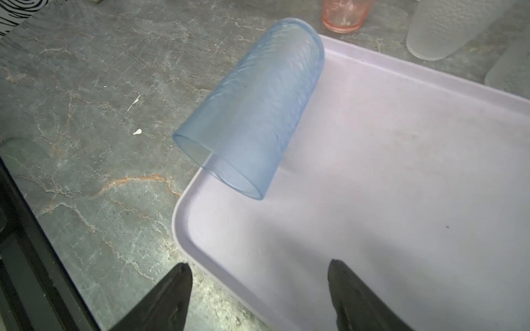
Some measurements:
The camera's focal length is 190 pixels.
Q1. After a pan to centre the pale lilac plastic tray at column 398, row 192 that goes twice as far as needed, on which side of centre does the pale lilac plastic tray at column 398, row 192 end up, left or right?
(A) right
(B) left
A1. (B) left

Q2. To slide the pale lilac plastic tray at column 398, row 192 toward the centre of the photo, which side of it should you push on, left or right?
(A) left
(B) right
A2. (B) right

